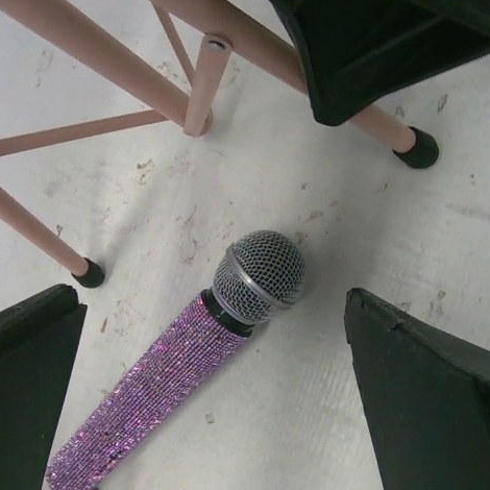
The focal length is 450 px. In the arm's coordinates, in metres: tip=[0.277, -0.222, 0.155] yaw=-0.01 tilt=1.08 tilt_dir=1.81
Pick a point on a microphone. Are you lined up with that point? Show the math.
Microphone: at (254, 291)
Where the gripper would land if lowered vertically: (320, 301)
Gap right in the picture ~ -0.023 m
Gap up in the picture ~ 0.006 m
Picture right, in the arm's axes = (cos(yaw), sin(yaw)) = (cos(-0.01), sin(-0.01)) = (1.000, -0.010)
Picture up, in the arm's axes = (-sin(yaw), cos(yaw)) = (0.010, 1.000)
Move = gap right * picture right + gap up * picture up = -0.023 * (1.000, -0.010) + 0.006 * (0.010, 1.000) = (-0.023, 0.006) m
Target = tip + move = (0.277, -0.222) + (-0.023, 0.006) = (0.254, -0.216) m
Length of the move = sqrt((-0.023)**2 + 0.006**2) = 0.024 m
Lined up (within 0.02 m)? 0.024 >= 0.02, so no
